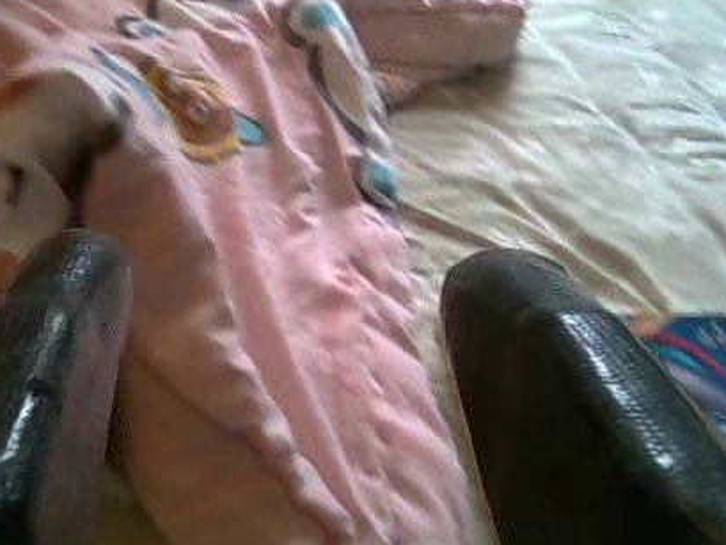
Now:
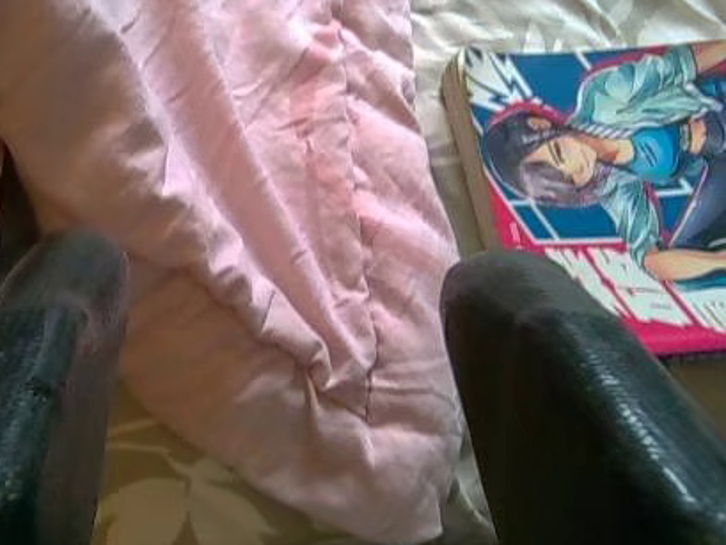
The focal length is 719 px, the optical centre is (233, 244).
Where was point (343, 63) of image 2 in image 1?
[360, 299]
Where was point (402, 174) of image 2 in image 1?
[409, 389]
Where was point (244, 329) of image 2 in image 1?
[284, 494]
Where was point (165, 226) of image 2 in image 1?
[234, 391]
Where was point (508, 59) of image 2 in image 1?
hidden
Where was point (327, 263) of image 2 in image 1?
[350, 452]
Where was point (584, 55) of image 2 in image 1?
hidden
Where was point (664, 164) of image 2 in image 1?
hidden
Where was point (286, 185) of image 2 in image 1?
[316, 387]
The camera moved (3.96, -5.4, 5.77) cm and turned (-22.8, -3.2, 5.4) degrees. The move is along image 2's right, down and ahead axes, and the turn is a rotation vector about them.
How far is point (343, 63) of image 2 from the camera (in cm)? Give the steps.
Same point in image 1: (360, 299)
Lens distortion: small
With the camera's turn undone = (360, 299) rotated by (22.8, 3.2, -5.4) degrees = (401, -12)
Parallax in y = -12 - 63 = -75 px
Pixels from centre = -12 - 244 = -256 px
Depth = (focal length · move down - pixels from centre · move ahead) / parallax = (719 · (-5.4) - (-256) · 5.77) / (-75) = (-3882.6 - (-1477.12)) / (-75) = -2405.48 / (-75) = 32.1 cm
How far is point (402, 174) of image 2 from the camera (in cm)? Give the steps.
Same point in image 1: (409, 389)
Lens distortion: small
With the camera's turn undone = (409, 389) rotated by (22.8, 3.2, -5.4) degrees = (453, 80)
Parallax in y = 80 - 174 = -94 px
Pixels from centre = 80 - 244 = -164 px
Depth = (focal length · move down - pixels from centre · move ahead) / parallax = (719 · (-5.4) - (-164) · 5.77) / (-94) = (-3882.6 - (-946.28)) / (-94) = -2936.32 / (-94) = 31.2 cm
